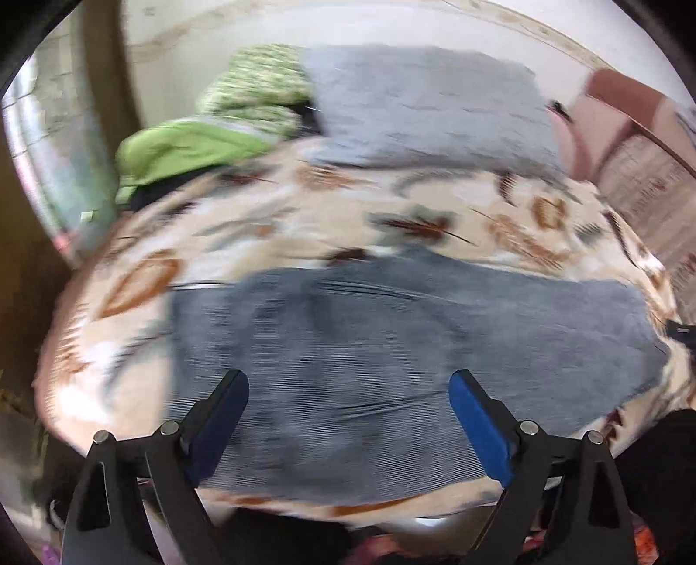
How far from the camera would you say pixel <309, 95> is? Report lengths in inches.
Around 22.0 in.

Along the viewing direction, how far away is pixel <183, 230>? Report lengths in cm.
Depth: 38.5 cm.

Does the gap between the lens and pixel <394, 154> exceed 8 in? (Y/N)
Y

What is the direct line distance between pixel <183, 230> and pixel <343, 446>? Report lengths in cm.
41.0 cm or so.

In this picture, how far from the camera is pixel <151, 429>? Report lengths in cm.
About 17.5 cm from the camera.

